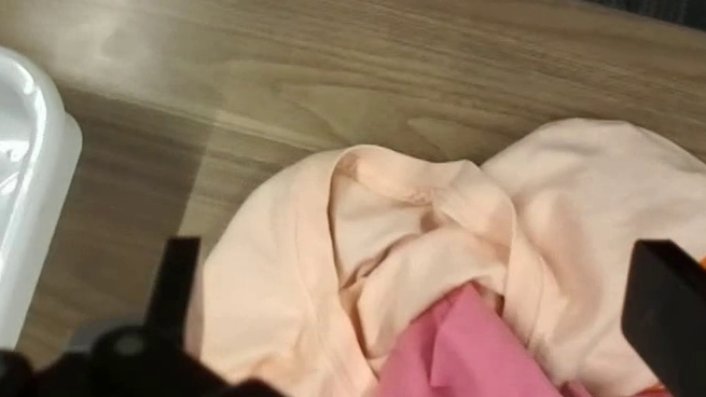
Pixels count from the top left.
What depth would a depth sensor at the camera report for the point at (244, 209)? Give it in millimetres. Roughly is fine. About 425mm.
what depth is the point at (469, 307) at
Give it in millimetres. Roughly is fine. About 387mm.
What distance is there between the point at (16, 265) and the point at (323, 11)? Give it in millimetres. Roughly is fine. About 206mm.
